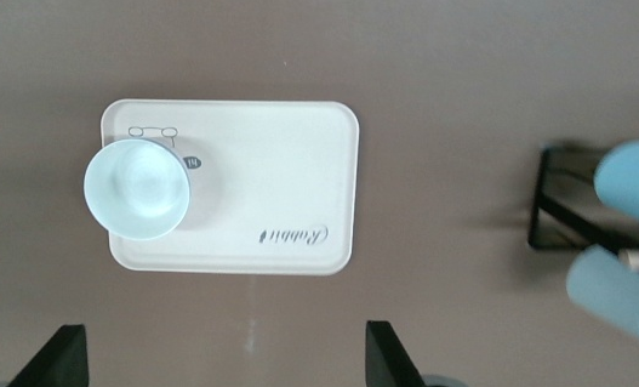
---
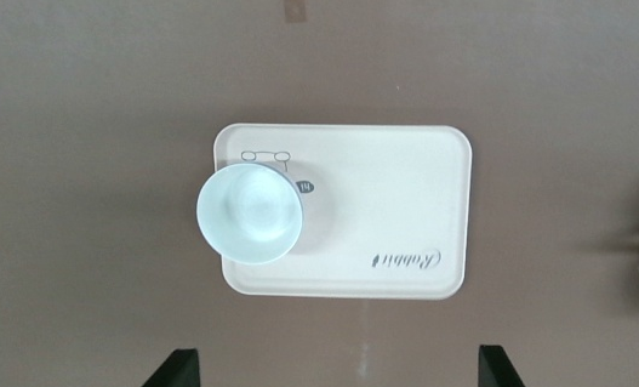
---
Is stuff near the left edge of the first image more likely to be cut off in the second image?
No.

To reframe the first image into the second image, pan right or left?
Left.

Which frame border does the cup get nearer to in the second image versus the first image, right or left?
Right.

